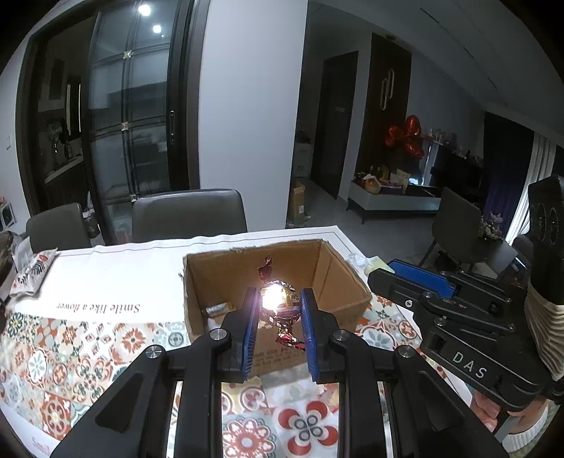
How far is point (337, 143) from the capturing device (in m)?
2.70

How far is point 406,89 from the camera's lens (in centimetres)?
183.3

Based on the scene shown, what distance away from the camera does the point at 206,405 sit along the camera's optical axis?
4.5cm

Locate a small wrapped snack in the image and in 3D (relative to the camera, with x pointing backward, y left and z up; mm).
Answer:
(216,309), at (-367, 113, -126)

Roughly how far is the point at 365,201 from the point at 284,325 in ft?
7.71

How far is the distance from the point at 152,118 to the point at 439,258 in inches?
102.16

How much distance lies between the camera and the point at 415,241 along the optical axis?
2.14 metres

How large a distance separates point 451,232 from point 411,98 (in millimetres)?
2015

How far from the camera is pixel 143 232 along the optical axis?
58.7 cm

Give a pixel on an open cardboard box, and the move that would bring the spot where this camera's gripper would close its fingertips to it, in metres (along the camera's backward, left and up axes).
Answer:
(338, 278), offset (-0.209, -0.096, -0.028)

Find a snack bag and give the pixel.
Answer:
[34, 271]

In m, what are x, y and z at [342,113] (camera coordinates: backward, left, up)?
(-2.448, -0.838, 1.671)

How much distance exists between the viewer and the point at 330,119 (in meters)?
2.76

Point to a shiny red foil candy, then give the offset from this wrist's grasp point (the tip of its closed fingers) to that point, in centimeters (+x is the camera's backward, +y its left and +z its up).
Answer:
[278, 302], offset (1.3, 0.0, 0.0)

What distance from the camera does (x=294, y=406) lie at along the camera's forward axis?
0.26m

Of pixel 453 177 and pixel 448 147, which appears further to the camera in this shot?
pixel 453 177

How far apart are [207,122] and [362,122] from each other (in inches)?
72.36

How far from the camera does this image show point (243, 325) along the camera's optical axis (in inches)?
3.49

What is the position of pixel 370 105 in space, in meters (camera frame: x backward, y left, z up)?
(-1.932, -1.022, 1.502)

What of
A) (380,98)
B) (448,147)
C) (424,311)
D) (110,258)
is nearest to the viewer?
(424,311)

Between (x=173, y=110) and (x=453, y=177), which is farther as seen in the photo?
(x=453, y=177)
